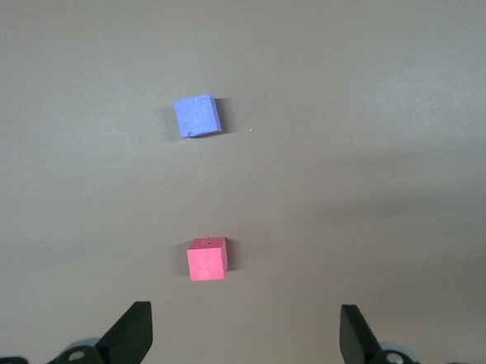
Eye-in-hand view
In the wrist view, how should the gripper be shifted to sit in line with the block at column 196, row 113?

left 10cm, then up 17cm

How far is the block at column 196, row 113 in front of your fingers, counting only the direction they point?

37cm

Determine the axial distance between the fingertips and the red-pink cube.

39cm

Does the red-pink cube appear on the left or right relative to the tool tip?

left

